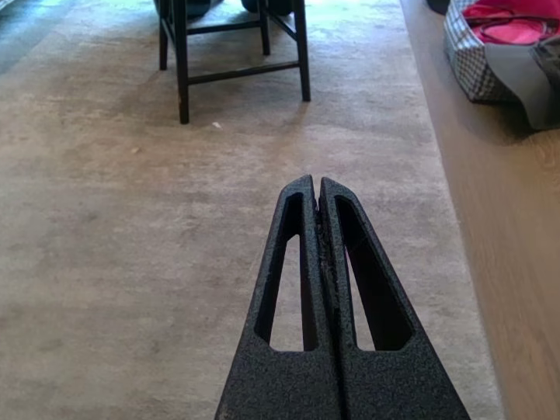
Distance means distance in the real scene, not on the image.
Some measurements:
Quick check: how far is the spot at column 419, row 257 from the spot at column 114, row 138? Round it.
Roughly 0.9 m.
Say the depth of the spot at column 166, row 281. Round it.
Roughly 1.0 m.
What's the distance to the spot at column 529, row 178 from the camera position? Round it.
Roughly 1.3 m.
how much deeper in the frame is the spot at column 319, row 102 than the spot at column 419, row 257
Round it.
Roughly 0.5 m.
3 m — is the spot at column 228, row 3 closer than that to the camera?
Yes.
Checking: how far is the spot at column 554, row 212 from the spot at column 228, row 3? Round it.
Roughly 1.6 m.
distance from camera to the spot at column 554, row 212? Round it.
Roughly 1.2 m.
